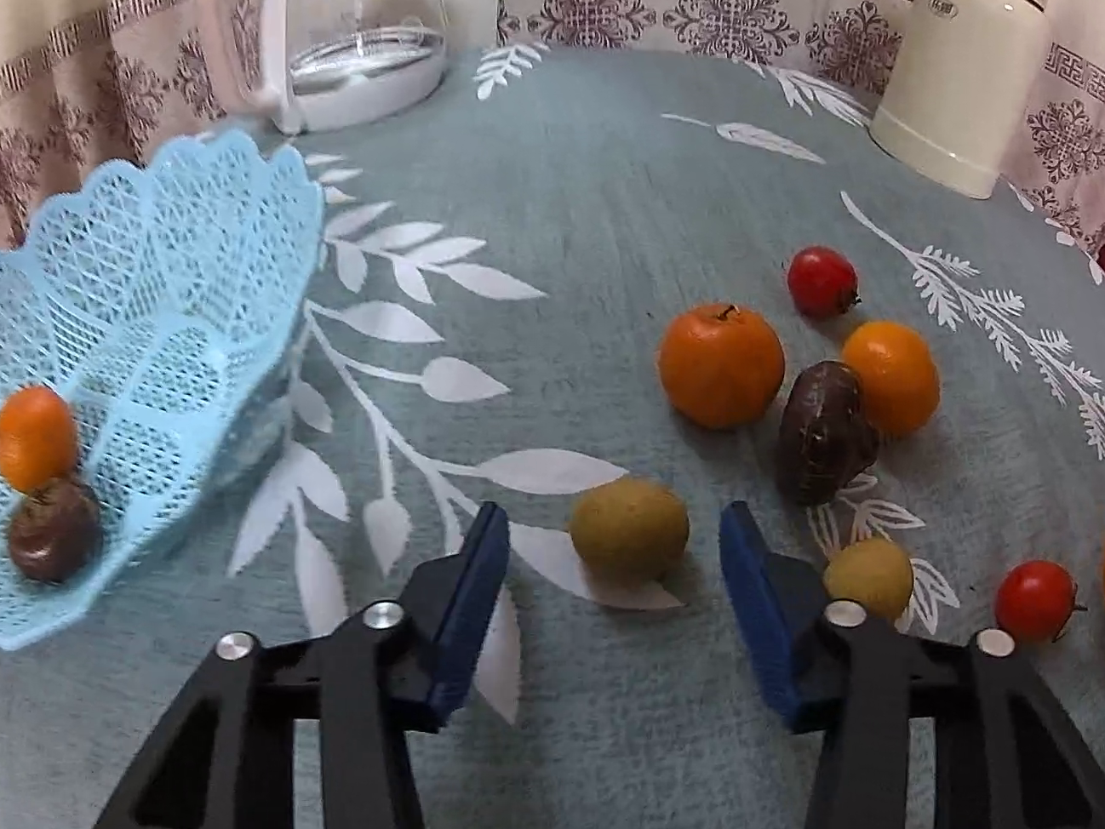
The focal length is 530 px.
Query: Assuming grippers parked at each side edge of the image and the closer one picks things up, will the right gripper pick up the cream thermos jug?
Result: yes
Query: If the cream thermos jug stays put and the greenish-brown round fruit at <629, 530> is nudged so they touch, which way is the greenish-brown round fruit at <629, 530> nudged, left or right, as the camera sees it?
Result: right
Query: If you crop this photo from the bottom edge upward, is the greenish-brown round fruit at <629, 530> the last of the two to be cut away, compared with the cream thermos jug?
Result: no
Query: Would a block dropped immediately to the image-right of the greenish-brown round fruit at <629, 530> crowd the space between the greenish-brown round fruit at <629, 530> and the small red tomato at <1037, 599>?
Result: yes
